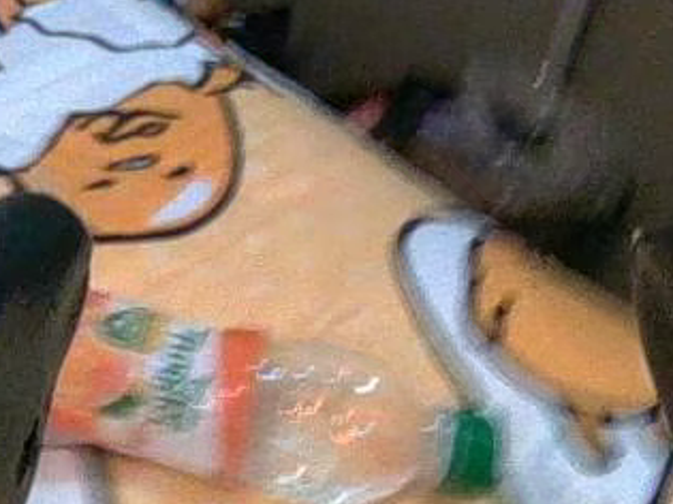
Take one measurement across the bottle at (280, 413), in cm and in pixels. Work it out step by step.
True size ≈ 4.8 cm
Edges: (261, 489), (299, 342)
Apparent size = √((299 − 261)² + (489 − 342)²) = 152 px
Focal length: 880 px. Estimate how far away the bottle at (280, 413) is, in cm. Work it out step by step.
Depth = focal length × true size ÷ apparent size = 880 × 4.8 ÷ 152 = 27.8 cm
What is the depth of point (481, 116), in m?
1.050
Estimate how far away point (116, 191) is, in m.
0.405
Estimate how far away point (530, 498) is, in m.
0.307
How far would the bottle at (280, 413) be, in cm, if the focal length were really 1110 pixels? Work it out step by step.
Depth = focal length × true size ÷ apparent size = 1110 × 4.8 ÷ 152 = 35.1 cm
